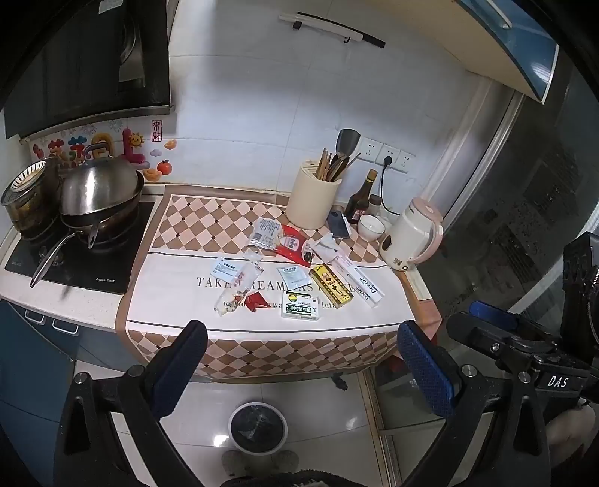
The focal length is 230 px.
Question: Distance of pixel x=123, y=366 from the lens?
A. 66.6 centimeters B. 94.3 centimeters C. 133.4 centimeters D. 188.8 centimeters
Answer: A.

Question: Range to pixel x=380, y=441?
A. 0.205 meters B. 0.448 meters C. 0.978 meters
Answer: C.

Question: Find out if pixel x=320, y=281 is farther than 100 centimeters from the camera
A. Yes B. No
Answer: B.

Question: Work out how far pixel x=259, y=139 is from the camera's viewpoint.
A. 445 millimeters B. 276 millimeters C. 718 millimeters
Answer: C.

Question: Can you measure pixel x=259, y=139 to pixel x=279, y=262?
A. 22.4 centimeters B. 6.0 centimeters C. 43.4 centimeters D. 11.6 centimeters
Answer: C.

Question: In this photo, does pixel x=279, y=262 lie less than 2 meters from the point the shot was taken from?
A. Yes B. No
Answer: A.

